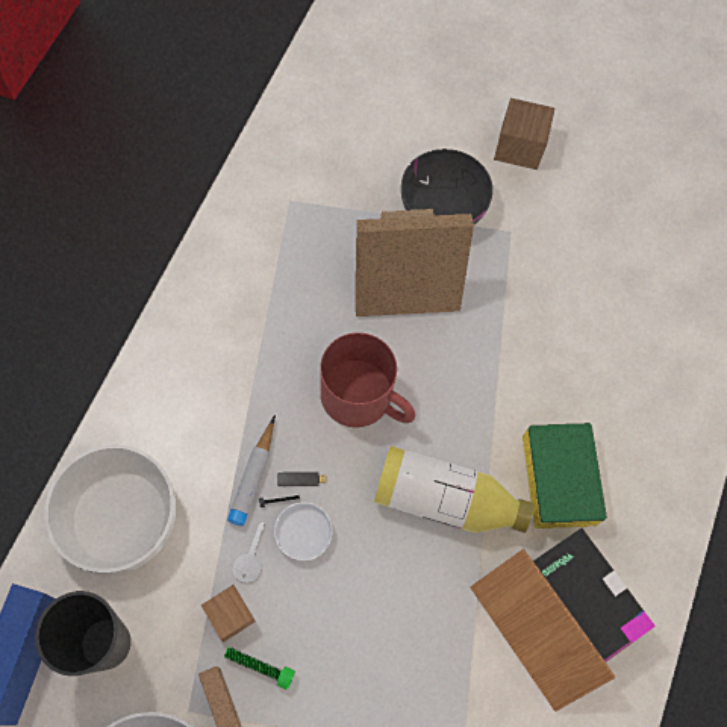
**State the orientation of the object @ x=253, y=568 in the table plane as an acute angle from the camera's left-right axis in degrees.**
64 deg

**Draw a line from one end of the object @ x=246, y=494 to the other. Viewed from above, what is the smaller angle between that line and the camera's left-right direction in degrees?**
73 deg

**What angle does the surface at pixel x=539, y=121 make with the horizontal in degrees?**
0 deg

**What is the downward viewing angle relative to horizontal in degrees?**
68 deg

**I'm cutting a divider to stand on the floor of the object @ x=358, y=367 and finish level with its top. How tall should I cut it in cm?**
7 cm

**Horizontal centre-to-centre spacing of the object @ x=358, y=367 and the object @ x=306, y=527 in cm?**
15 cm

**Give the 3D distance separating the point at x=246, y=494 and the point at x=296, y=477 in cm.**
5 cm

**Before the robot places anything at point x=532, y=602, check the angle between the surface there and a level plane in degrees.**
45 deg

